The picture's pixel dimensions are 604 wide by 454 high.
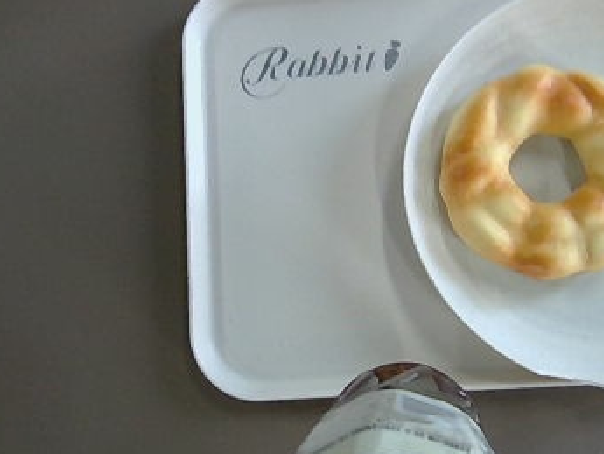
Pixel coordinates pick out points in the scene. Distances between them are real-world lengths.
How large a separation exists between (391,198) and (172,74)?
0.453 ft

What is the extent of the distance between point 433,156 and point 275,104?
90 mm

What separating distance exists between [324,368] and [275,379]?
26 mm

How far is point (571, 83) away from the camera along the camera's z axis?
1.283 ft

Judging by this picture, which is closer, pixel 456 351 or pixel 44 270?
pixel 456 351

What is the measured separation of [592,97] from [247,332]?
8.13 inches

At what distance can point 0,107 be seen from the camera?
45.2 cm

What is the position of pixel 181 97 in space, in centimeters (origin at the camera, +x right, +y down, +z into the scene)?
(-6.6, -7.1, 44.1)

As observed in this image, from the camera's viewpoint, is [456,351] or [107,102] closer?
[456,351]

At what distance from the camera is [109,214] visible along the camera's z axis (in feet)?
1.43

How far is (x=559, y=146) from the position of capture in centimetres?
40.7

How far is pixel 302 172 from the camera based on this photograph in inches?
16.78

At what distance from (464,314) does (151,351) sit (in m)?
0.16

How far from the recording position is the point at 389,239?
416 millimetres

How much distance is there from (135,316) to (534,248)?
0.675 feet

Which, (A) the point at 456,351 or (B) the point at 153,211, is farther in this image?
(B) the point at 153,211

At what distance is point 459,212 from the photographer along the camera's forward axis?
1.281 ft

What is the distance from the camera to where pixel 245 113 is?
0.43 m

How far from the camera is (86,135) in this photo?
444 mm

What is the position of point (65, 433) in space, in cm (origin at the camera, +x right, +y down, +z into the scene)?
(-12.2, 10.7, 42.2)

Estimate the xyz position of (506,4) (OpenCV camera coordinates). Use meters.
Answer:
(0.109, -0.118, 0.427)
